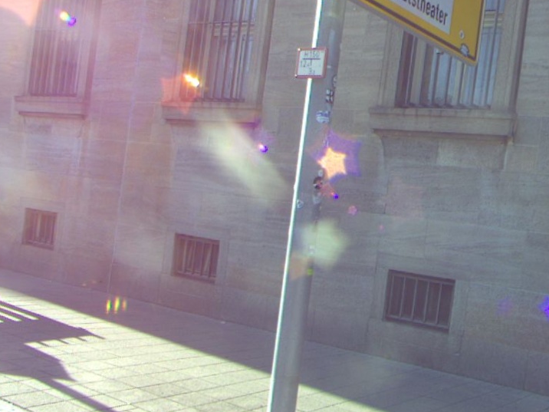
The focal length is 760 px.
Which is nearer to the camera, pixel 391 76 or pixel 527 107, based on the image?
pixel 527 107

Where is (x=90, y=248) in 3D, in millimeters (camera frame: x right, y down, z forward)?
(-2556, 598, 11393)

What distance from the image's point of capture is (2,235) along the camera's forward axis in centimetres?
1281

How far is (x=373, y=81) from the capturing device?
839cm

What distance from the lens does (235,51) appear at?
10186 mm

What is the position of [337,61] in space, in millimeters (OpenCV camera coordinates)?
(441, -941, 5212)

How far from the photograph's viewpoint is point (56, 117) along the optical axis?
12.1 meters

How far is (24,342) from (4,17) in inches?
295

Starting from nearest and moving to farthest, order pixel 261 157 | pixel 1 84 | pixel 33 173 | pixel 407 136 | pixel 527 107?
pixel 527 107 → pixel 407 136 → pixel 261 157 → pixel 33 173 → pixel 1 84

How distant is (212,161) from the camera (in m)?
9.94

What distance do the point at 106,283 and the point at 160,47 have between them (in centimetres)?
320

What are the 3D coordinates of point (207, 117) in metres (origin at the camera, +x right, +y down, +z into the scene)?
(-0.80, -1.05, 9.90)

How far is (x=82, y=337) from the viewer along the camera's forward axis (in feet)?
25.6

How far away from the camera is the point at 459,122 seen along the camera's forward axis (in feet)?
24.6

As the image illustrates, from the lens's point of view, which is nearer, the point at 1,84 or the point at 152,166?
the point at 152,166

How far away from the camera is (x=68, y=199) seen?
11747 mm

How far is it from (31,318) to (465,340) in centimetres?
464

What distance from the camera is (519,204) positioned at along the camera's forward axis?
7.08 metres

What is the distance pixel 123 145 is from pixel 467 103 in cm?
522

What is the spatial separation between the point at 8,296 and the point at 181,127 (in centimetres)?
292

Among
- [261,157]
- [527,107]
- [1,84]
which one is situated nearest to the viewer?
[527,107]

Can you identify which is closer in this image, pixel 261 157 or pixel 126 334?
pixel 126 334

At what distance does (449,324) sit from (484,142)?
1.85 metres
